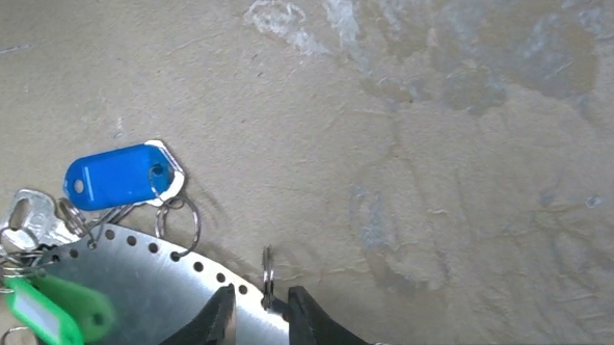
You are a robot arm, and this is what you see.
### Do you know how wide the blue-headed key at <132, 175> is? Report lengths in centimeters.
2.2

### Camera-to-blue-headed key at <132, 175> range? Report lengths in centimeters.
17.6

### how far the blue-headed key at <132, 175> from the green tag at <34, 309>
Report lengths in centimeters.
7.0

